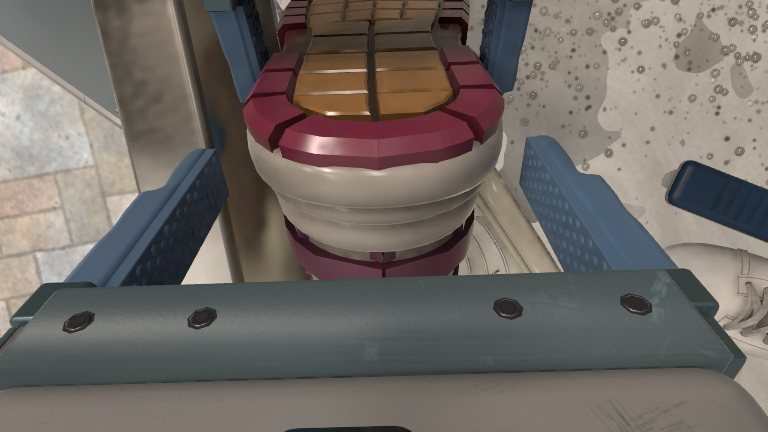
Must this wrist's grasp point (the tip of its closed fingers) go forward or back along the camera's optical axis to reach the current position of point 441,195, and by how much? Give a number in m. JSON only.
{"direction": "back", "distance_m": 0.022}

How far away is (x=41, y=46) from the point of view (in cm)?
79.3

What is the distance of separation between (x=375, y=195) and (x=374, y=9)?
0.185m

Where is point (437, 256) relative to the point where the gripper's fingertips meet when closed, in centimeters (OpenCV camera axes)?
(2.5, 3.4, 0.8)

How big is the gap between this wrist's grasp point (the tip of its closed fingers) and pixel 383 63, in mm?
49

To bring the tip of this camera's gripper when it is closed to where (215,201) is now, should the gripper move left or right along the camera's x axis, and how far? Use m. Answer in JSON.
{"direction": "left", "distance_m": 0.055}

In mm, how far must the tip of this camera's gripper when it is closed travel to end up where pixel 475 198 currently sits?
43

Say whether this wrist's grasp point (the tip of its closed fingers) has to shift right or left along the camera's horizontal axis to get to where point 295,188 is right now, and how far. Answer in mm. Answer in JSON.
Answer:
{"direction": "left", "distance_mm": 24}

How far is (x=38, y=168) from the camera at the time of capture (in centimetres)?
110.1

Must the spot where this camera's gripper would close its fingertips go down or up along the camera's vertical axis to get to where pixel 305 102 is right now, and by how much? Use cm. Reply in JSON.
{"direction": "up", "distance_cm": 2.1}

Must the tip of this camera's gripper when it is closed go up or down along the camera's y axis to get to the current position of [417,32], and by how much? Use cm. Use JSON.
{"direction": "up", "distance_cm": 7.4}

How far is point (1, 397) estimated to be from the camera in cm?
6.1

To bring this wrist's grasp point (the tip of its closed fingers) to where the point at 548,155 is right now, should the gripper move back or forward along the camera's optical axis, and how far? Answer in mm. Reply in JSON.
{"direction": "back", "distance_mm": 20}

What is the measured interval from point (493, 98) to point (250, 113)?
84 millimetres

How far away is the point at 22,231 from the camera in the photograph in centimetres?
112.9

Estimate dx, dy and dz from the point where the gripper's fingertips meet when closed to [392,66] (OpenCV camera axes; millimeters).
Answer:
(8, -43, 16)

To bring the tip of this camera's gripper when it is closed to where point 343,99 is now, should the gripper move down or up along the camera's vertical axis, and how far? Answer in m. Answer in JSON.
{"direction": "up", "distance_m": 0.022}

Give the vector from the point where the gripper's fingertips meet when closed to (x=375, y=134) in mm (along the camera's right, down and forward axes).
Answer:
(2, -6, -31)

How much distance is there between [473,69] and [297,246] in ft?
0.329

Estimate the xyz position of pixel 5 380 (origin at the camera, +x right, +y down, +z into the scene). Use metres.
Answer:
(-0.056, 0.024, 0.064)
